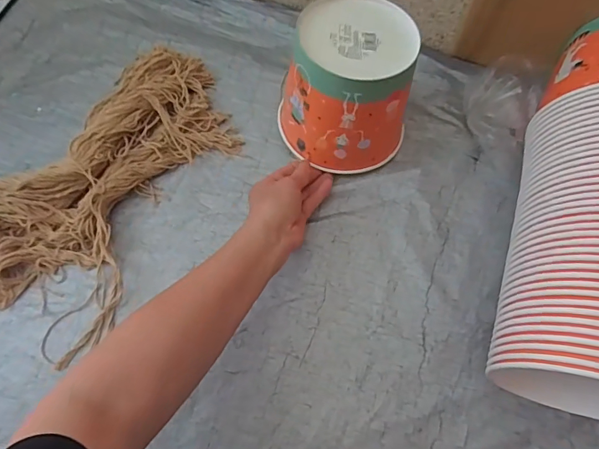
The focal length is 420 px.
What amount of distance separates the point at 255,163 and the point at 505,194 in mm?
321

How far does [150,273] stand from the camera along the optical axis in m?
0.499

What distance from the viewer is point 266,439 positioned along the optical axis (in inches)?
16.57

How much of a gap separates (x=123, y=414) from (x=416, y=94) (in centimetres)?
54.0

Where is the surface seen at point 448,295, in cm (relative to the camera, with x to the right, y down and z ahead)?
(17.4, 8.3, 47.7)

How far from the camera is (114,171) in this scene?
525 millimetres

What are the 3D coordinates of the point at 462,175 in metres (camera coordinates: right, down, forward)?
(0.212, -0.062, 0.543)

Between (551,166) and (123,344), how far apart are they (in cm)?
44.6

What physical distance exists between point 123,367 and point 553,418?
1.426 ft

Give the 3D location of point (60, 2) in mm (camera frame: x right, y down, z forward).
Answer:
(-353, -327, 661)

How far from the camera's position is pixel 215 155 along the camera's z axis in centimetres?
55.4

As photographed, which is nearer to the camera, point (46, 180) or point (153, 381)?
point (153, 381)

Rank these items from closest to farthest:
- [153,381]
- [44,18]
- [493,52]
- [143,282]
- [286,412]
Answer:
1. [153,381]
2. [286,412]
3. [143,282]
4. [493,52]
5. [44,18]

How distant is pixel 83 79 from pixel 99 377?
18.78 inches

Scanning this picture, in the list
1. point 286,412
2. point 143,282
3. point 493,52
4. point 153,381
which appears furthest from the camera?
point 493,52

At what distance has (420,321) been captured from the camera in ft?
1.530

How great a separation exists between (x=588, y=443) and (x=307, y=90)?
1.568ft

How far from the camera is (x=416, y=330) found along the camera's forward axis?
463mm

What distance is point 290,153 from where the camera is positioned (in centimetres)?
55.7

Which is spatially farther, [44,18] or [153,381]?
[44,18]

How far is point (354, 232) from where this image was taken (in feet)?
1.680

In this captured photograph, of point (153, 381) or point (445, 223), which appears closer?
point (153, 381)

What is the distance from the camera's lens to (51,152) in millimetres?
569
